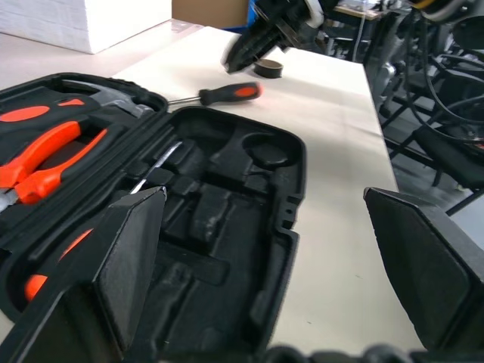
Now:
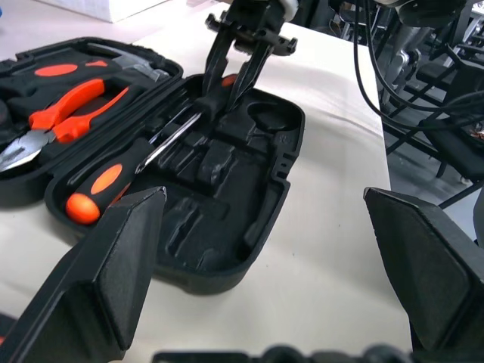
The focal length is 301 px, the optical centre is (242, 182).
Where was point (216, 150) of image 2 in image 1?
[210, 198]
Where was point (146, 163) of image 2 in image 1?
hidden
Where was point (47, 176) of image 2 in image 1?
[3, 253]
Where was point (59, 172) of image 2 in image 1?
[19, 245]
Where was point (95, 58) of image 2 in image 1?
[70, 96]
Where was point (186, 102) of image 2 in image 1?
[173, 140]
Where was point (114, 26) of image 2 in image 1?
[94, 58]
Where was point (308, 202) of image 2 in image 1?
[319, 249]
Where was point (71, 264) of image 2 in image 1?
on the gripper
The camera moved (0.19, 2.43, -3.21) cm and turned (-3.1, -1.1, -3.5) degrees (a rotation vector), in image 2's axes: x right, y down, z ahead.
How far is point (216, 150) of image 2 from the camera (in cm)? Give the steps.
Same point in image 1: (210, 198)
Lens distortion: small
Corrected for the turn = (210, 198) rotated by (3.1, 1.1, 3.5) degrees = (215, 180)
Shift in y = 180 - 150 = 30 px
Pixels from centre = 180 - 182 = -2 px
Depth = (focal length × move down - pixels from centre × move ahead) / shift = (301 × 2.43 - (-2) × (-3.21)) / 30 = (731.43 - 6.42) / 30 = 725.01 / 30 = 24.2 cm
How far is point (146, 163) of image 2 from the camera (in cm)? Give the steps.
Same point in image 1: hidden, so can't triangulate
Estimated depth ≈ 22.3 cm
